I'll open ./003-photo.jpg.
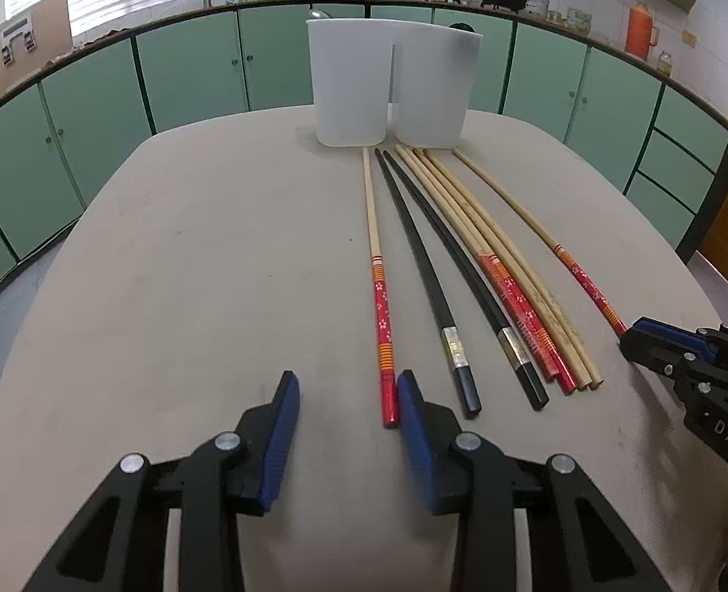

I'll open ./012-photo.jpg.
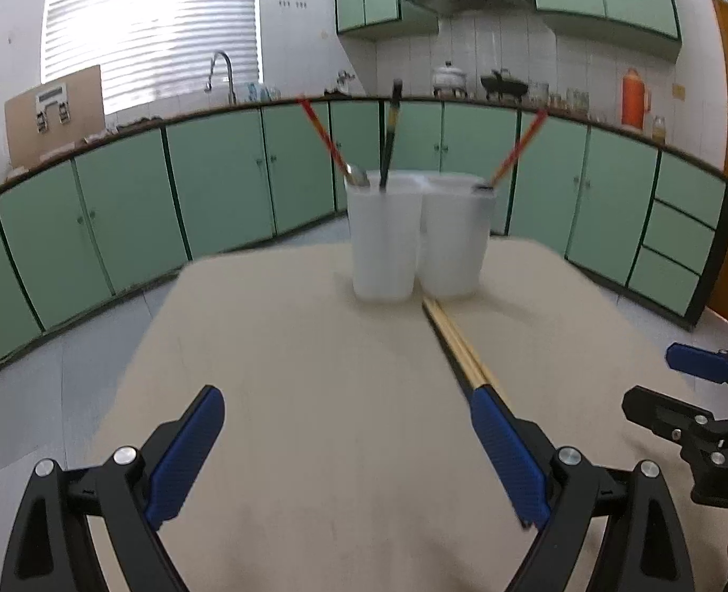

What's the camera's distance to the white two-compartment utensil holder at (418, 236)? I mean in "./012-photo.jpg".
312 millimetres.
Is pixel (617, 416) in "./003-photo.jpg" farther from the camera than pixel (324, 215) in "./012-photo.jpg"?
No.
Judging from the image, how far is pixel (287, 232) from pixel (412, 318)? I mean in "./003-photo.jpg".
92 millimetres.
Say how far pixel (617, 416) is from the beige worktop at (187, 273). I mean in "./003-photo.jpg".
238 millimetres.
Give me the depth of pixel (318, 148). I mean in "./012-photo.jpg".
1697 millimetres.
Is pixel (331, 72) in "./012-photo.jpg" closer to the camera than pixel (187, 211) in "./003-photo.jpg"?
No.
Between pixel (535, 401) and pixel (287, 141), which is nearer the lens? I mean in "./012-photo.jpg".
Pixel (535, 401).
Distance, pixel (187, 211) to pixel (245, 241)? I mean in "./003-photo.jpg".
68 millimetres.
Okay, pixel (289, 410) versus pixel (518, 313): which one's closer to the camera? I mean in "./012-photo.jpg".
Pixel (289, 410).
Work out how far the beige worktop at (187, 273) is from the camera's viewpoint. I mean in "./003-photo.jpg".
165 millimetres.
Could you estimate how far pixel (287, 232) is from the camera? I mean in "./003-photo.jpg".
190 millimetres.
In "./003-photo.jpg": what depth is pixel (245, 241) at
183 millimetres.
